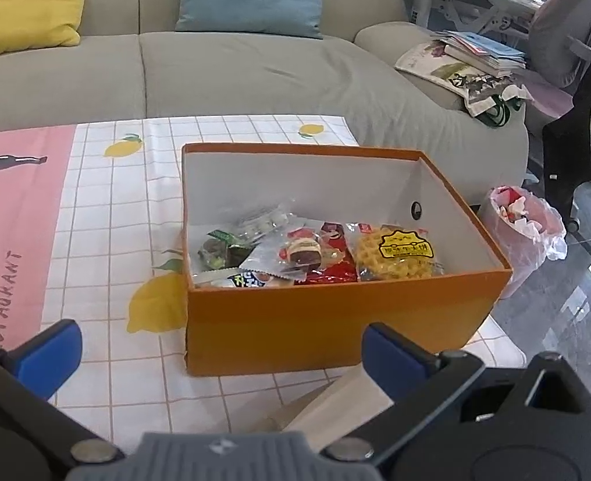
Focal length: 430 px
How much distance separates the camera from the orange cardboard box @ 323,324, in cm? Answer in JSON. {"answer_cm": 35.8}
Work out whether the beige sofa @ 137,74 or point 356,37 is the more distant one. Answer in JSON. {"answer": "point 356,37"}
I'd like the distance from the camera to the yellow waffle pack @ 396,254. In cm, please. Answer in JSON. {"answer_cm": 44.5}
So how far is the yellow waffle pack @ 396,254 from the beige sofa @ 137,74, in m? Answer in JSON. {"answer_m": 0.770}
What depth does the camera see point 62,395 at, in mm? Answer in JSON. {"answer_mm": 326}
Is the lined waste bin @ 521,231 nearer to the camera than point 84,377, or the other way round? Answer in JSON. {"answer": "point 84,377"}
